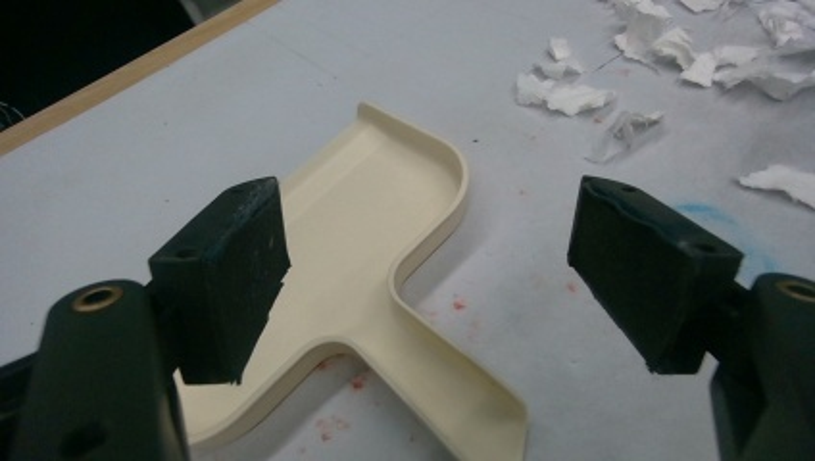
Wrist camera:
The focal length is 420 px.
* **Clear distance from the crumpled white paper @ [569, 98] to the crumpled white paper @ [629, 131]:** 1.1 cm
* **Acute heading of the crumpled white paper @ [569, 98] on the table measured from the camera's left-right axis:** 34°
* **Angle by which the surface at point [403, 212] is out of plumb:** 87°
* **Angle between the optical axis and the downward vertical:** 37°
